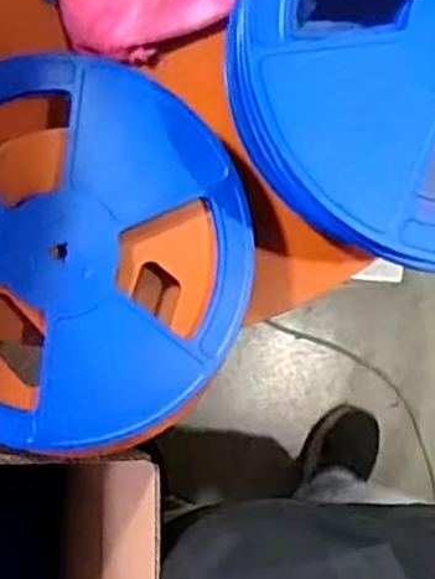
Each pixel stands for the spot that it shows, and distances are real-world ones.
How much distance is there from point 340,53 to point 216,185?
0.526 feet

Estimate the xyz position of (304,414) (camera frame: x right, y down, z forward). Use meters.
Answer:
(0.133, 0.194, 1.229)

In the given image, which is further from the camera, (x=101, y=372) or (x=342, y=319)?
(x=342, y=319)

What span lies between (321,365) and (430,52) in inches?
28.26

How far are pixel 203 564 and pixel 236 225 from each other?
27.7cm

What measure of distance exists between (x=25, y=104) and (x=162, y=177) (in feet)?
0.444

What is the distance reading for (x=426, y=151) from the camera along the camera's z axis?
0.573 m

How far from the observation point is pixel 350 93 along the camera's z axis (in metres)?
0.559

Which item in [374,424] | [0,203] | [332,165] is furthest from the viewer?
[374,424]

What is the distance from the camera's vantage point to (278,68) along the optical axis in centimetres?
54.9

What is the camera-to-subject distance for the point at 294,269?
736mm

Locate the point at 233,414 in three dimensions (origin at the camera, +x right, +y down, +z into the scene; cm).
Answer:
(2.5, 19.9, 125.3)

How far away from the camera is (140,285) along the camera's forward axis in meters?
0.687

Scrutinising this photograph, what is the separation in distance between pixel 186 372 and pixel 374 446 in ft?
2.067

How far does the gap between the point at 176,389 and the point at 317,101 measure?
26.0 cm

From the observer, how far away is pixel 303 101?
55.3 cm

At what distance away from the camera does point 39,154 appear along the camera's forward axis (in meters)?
0.662

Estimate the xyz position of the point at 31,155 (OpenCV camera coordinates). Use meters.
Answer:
(-0.157, -0.113, 0.660)

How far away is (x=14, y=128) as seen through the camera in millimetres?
666

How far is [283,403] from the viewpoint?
48.36 inches

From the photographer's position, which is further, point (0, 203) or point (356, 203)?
point (0, 203)

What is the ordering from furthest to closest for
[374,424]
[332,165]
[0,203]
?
[374,424] → [0,203] → [332,165]

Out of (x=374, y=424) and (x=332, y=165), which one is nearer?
(x=332, y=165)
